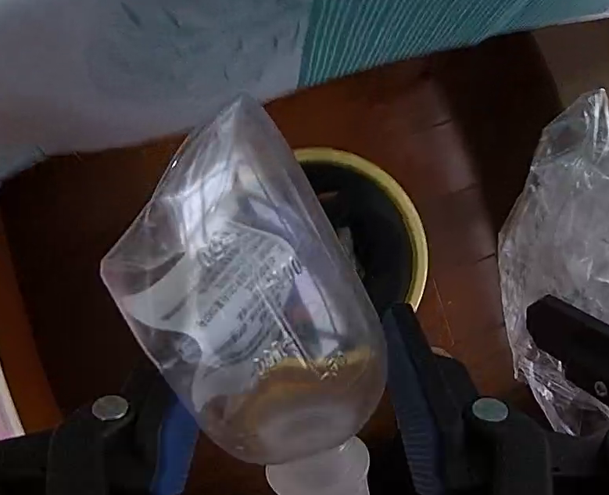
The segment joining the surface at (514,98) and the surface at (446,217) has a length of 0.264 m.
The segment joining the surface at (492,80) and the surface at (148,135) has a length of 0.752 m.
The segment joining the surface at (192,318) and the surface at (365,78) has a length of 0.764 m.
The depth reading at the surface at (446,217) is 0.786 m.
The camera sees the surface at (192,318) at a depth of 0.084 m.
